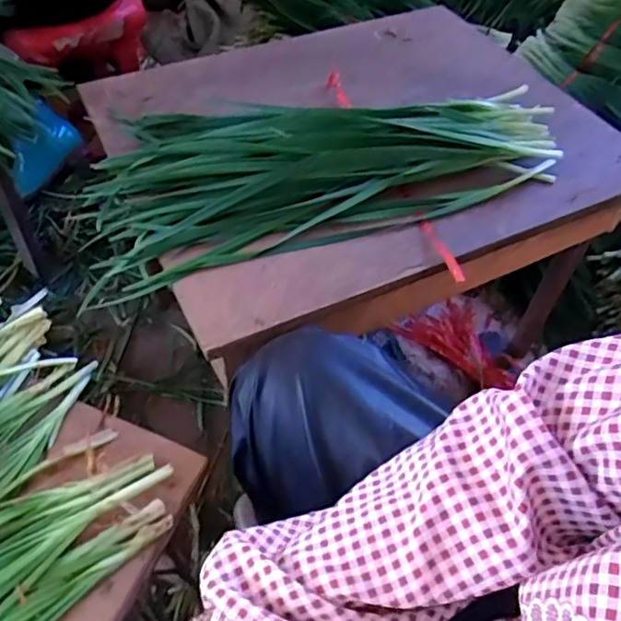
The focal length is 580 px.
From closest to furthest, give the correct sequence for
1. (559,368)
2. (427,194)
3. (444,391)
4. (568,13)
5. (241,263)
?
(559,368) → (241,263) → (427,194) → (444,391) → (568,13)

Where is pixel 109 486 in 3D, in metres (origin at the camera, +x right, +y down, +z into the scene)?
(-0.160, 0.140, 0.462)

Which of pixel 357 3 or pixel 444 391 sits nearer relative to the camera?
pixel 444 391

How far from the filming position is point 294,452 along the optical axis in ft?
1.485

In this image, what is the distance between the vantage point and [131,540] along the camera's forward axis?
437 mm

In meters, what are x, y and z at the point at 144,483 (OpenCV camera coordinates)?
(-0.130, 0.135, 0.455)

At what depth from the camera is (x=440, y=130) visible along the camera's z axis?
63.4 centimetres

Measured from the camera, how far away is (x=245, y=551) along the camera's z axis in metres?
0.329

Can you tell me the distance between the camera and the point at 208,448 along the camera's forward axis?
86.9 cm

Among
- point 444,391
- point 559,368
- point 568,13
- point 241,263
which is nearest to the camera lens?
point 559,368

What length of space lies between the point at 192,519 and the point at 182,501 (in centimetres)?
36.8

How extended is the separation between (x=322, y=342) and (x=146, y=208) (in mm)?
248

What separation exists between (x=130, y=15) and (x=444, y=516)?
1081 millimetres

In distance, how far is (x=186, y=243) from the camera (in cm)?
57.5

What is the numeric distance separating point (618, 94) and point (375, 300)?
884mm

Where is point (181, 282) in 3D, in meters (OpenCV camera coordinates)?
(-0.124, -0.027, 0.555)

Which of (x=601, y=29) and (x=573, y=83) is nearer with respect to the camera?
(x=573, y=83)

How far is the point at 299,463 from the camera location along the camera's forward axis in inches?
17.65

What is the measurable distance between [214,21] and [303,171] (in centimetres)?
124.4

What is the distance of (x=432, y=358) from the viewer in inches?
38.35

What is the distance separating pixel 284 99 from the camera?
74.8cm

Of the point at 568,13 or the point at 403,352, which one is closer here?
the point at 403,352

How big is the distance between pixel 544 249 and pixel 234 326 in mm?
391
